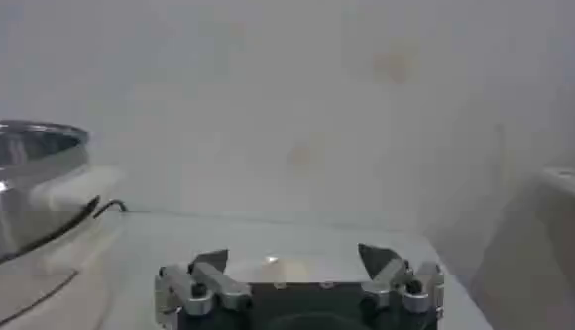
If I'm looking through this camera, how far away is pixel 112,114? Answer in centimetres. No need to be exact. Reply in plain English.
The z-distance from the camera to pixel 112,114 is 62 cm.

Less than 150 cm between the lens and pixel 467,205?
Yes.

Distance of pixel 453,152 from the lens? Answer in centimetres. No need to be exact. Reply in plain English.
Judging by eye, pixel 453,152 is 63 cm from the camera.

